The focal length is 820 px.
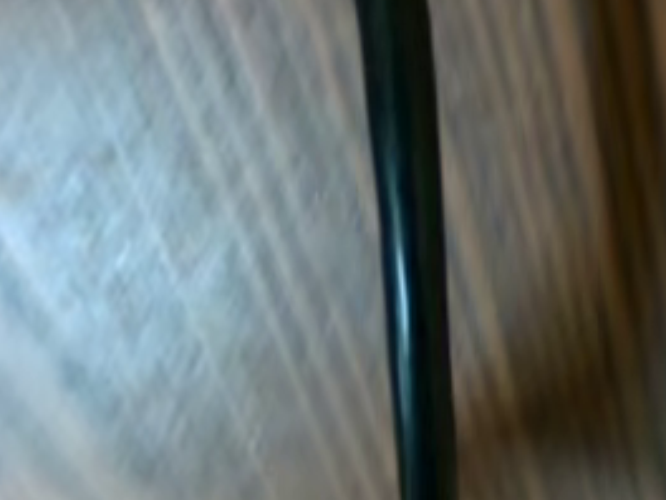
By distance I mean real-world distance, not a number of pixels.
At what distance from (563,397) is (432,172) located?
0.036m

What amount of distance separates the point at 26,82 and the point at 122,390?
0.039 meters

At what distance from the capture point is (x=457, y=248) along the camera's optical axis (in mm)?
89

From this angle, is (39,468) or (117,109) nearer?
(117,109)

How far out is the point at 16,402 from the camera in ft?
0.372

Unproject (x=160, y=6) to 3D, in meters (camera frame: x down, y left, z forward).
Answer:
(-0.024, 0.017, 0.086)

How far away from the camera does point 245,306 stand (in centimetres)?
9.9

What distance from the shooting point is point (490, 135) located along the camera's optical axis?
0.083m

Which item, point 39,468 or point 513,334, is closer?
point 513,334

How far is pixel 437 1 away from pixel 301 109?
0.018 metres

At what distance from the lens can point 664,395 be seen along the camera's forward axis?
0.090 metres

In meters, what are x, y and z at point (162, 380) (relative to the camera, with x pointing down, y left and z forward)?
(0.016, 0.021, 0.106)

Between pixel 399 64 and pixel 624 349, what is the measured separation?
0.042 m

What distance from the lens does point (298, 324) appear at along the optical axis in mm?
98

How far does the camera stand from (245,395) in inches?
4.09

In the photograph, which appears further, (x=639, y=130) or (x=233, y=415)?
(x=233, y=415)

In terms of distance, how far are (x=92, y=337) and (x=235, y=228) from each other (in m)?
0.026

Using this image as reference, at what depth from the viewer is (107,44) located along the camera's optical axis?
0.089 metres

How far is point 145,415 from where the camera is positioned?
0.109 metres

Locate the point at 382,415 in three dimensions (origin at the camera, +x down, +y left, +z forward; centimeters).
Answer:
(2.0, -0.6, 10.0)
